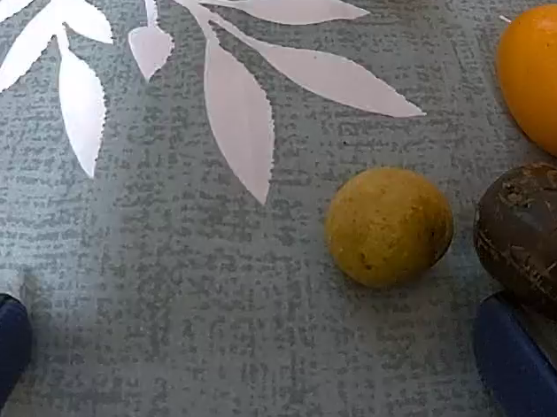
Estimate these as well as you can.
The breadth of the yellow-green fruit at pixel <388, 224> is about 26 mm.
From where the picture was taken, the yellow-green fruit at pixel <388, 224> is about 103 mm away.
